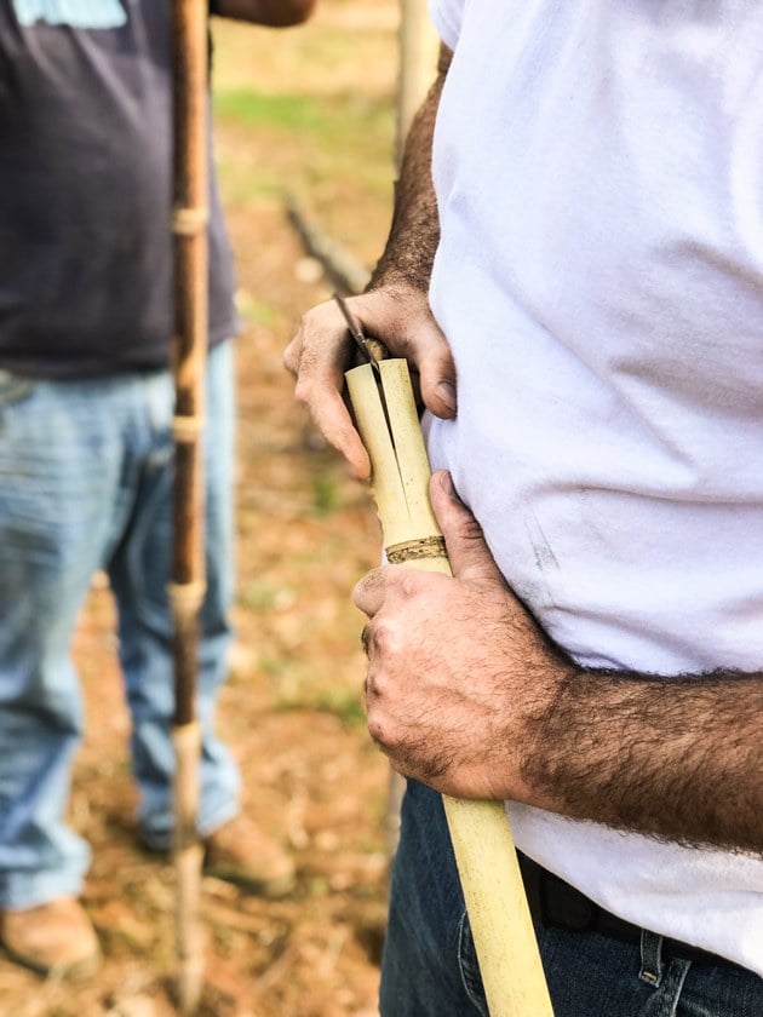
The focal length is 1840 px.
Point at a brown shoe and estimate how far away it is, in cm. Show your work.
Location: (248, 859)
Edges: (208, 835), (293, 885)
Span in pixels = sqrt((293 - 208)^2 + (885 - 835)^2) = 99 px
Physical span: about 18.0 cm
Distance from the camera = focal length * physical span / span in pixels = 1840 * 18.0 / 99 = 334.5 cm
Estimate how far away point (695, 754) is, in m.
1.50
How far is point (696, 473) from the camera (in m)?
1.52
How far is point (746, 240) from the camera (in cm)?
143.4
